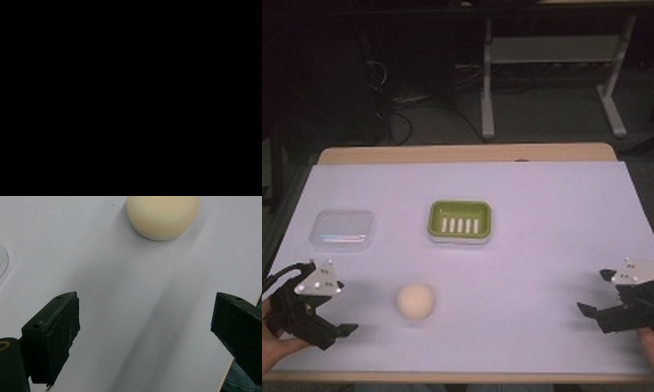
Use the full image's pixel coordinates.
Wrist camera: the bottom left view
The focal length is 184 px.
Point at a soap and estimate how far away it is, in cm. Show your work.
Pixel: (162, 212)
Opposite edges: (128, 215), (195, 215)
Size in the image = 195 - 128 = 67 px
Physical size ≈ 6.2 cm
Distance from the camera = focal length · physical size / size in the image = 184 · 6.2 / 67 = 17.0 cm
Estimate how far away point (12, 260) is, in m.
0.20
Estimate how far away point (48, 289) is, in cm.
19.3
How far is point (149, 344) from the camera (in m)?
0.17
